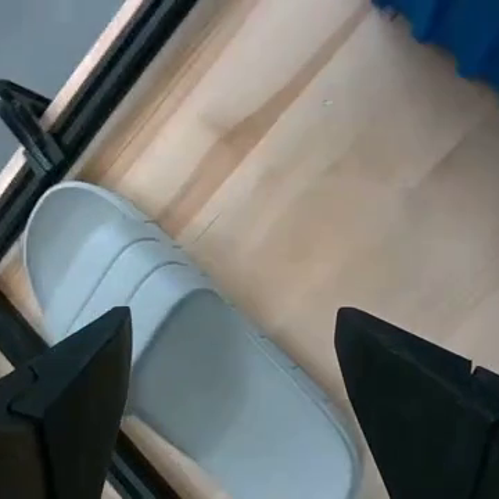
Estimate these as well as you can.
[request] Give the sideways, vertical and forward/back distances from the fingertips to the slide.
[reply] left by 25 mm; down by 98 mm; forward by 144 mm
